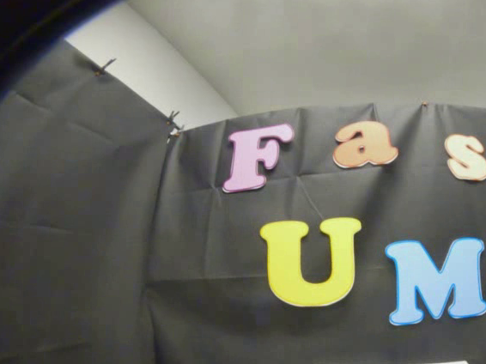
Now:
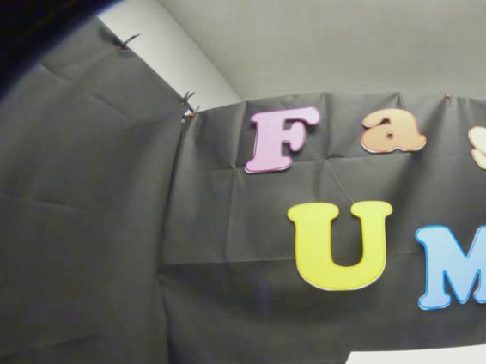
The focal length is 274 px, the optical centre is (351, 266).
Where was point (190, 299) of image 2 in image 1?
[174, 313]
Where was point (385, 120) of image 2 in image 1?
[358, 134]
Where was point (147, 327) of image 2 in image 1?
[135, 338]
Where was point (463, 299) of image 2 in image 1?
[436, 314]
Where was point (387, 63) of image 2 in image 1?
[376, 72]
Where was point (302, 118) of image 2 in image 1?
[276, 136]
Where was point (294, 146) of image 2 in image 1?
[269, 164]
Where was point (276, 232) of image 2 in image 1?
[250, 249]
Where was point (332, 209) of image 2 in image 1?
[302, 227]
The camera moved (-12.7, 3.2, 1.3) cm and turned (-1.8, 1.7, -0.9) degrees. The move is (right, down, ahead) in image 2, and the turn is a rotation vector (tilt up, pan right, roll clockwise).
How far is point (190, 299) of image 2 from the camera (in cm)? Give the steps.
Match in image 1: (174, 313)
Lens distortion: too large to triangulate
Depth by eye ≈ 81.8 cm
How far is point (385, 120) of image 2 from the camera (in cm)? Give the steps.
Match in image 1: (358, 134)
Lens distortion: too large to triangulate
Depth by eye ≈ 99.8 cm
